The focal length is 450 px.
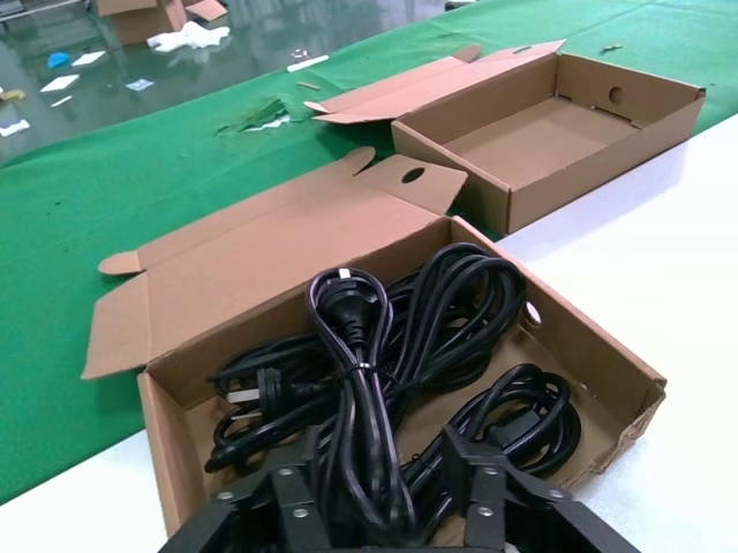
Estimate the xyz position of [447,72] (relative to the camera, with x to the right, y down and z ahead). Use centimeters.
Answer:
(12.2, -30.2, 67.1)

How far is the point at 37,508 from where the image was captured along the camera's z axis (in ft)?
0.958

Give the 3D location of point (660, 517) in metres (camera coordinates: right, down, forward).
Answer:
(0.153, 0.127, 0.233)

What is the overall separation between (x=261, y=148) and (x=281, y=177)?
0.092 m

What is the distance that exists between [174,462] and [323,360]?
0.105m

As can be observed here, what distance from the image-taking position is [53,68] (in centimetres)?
372.1

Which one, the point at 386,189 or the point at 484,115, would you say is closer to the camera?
the point at 386,189

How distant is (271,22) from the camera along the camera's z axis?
380.2cm

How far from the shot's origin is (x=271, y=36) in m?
3.518

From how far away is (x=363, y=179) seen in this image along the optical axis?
45.8 cm

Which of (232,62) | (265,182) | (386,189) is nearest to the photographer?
(386,189)

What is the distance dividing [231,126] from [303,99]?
118mm

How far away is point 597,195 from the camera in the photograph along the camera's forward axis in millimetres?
414

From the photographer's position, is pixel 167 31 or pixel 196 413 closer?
pixel 196 413

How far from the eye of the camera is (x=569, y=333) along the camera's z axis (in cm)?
26.9

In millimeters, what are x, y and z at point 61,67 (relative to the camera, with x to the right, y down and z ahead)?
(-2525, -1719, 3711)

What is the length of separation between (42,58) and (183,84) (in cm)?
201.6

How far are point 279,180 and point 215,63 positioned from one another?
3.242 metres

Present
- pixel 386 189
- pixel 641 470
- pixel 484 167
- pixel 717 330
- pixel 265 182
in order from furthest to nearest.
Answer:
pixel 265 182 → pixel 484 167 → pixel 386 189 → pixel 717 330 → pixel 641 470

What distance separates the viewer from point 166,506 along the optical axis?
217mm

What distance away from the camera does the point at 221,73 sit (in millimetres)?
3093

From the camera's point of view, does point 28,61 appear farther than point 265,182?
Yes

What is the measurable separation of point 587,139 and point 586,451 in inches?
14.14
